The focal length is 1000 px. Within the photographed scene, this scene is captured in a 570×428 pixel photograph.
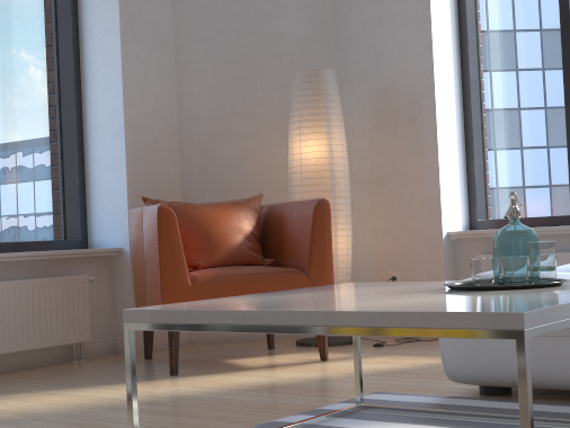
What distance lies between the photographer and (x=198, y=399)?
12.7 feet

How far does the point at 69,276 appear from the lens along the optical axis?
5.30 m

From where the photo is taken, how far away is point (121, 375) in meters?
4.68

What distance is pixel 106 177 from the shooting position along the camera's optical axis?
224 inches

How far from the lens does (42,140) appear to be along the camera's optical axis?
5714mm

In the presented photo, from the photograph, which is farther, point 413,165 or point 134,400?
point 413,165

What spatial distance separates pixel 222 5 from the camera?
603 cm

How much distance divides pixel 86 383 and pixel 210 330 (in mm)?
2250

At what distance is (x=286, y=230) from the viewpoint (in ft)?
16.7

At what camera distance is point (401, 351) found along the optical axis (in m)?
5.11

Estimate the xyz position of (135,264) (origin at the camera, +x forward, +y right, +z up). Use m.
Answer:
(5.07, -0.76, -0.26)

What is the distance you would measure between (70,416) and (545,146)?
3373mm

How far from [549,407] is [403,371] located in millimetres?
1155

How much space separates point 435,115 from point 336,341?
55.3 inches

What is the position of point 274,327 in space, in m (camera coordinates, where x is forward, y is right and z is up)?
(2.27, -0.02, -0.26)

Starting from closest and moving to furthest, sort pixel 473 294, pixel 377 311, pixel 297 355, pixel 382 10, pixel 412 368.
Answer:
1. pixel 377 311
2. pixel 473 294
3. pixel 412 368
4. pixel 297 355
5. pixel 382 10

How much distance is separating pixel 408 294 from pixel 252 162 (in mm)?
3471

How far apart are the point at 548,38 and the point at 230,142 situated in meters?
1.95

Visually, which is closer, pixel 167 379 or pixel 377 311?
pixel 377 311

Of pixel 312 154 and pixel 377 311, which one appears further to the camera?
pixel 312 154

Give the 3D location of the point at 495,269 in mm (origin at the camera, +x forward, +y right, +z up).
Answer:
(2661, 556, -148)

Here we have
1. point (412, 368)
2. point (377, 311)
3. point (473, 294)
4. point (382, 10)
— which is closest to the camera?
point (377, 311)

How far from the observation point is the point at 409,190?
583cm
